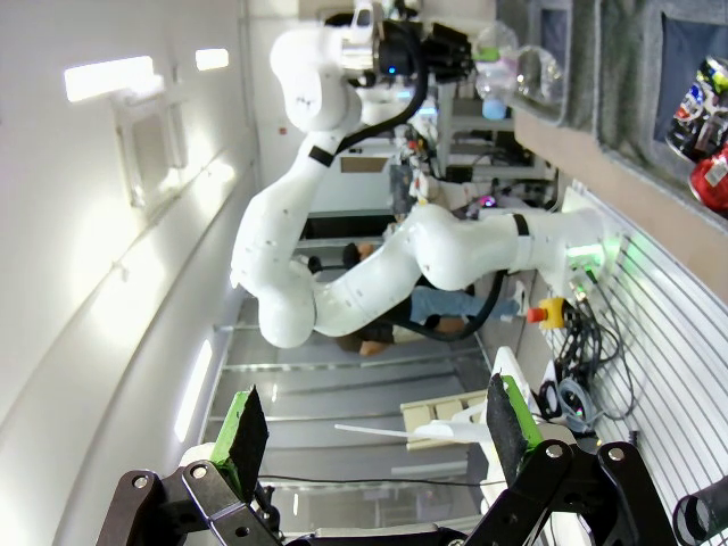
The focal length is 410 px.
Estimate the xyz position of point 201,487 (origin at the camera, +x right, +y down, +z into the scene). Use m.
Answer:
(-0.041, 0.053, 0.093)

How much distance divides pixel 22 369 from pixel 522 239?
1881mm

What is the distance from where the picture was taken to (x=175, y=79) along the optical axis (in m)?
2.768

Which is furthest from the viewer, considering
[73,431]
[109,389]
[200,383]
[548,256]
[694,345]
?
[200,383]

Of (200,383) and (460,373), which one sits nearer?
(200,383)

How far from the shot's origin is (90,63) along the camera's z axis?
1708mm

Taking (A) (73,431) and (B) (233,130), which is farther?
(B) (233,130)

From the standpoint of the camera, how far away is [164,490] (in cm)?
9.7

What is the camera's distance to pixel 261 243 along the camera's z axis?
2.076ft

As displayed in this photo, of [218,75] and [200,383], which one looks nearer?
[200,383]

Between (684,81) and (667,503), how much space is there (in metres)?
0.660

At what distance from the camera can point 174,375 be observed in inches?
108.25

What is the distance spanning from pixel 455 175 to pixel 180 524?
7.602 feet

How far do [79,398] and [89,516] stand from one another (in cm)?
64.0

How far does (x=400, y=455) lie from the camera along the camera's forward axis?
355.2 cm

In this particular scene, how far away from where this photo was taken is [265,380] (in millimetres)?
4195

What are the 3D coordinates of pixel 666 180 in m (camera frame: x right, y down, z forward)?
(0.339, -0.113, 0.363)

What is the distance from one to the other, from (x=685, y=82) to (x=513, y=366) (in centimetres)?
84.3

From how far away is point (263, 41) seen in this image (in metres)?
4.342

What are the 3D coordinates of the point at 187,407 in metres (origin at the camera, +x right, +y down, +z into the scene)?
(-1.292, 0.933, 2.806)

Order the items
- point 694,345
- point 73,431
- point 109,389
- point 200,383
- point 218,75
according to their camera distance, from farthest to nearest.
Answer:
point 218,75
point 200,383
point 109,389
point 73,431
point 694,345

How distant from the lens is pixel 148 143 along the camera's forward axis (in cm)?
244.2

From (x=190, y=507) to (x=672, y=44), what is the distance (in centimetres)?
56.5
